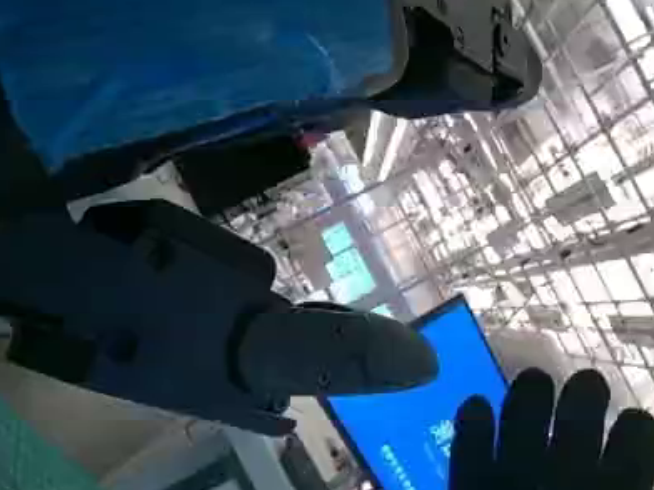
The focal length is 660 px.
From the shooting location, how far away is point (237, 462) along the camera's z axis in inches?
43.41

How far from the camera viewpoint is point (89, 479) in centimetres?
57.9

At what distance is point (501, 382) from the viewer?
1.279m

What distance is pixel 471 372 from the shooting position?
1.268 metres
